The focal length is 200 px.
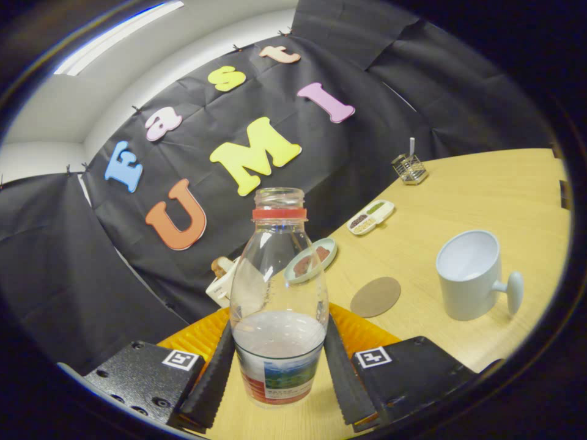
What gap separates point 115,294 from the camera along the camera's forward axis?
0.557m

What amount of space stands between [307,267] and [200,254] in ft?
2.758

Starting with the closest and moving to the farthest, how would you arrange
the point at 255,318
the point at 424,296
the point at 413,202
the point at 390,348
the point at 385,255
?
the point at 390,348
the point at 255,318
the point at 424,296
the point at 385,255
the point at 413,202

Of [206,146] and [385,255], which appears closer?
[385,255]

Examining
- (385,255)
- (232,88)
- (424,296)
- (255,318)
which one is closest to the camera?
(255,318)

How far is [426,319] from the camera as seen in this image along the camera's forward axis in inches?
7.63

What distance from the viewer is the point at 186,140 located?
2.624ft

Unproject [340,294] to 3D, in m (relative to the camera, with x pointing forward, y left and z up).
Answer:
(0.378, -0.100, -0.173)

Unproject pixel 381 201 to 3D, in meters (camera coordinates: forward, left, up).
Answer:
(0.684, -0.325, 0.080)

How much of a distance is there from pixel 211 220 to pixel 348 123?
799mm

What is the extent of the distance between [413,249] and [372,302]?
0.156 m

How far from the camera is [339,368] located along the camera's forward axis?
6.2 cm

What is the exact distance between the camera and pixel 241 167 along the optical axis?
31.89 inches

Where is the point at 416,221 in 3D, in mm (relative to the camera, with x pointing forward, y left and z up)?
(440, -311, -1)

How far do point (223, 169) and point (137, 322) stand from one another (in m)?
0.891

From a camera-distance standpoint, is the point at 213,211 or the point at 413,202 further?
the point at 213,211

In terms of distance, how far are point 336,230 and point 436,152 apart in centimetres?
77.1

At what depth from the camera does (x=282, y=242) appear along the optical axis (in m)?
0.095

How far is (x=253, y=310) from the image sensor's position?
8.7cm

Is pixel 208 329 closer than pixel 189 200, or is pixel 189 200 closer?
pixel 208 329

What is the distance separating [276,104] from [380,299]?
3.159 ft

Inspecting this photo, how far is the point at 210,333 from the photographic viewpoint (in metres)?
0.085

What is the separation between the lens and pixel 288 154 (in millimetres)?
807
